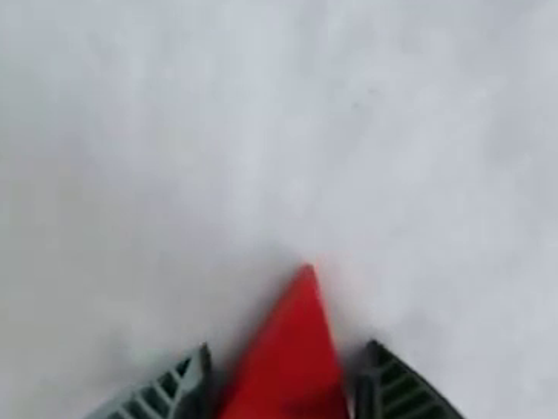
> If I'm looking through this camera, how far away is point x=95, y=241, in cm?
12.0cm.
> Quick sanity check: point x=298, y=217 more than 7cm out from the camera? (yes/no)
yes
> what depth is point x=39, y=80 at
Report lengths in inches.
The depth is 4.4in.
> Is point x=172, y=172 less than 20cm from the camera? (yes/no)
yes
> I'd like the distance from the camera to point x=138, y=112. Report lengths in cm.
I'd estimate 11.4cm.
